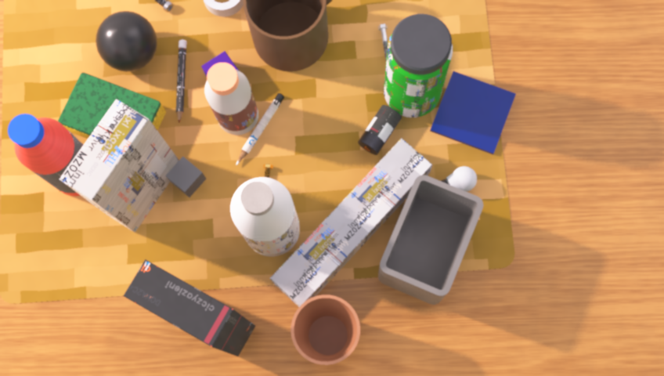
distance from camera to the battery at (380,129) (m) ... 0.972
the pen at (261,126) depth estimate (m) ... 0.994
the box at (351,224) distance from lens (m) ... 0.938
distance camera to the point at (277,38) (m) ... 0.927
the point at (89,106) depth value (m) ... 0.978
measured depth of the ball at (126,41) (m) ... 0.963
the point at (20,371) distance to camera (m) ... 0.949
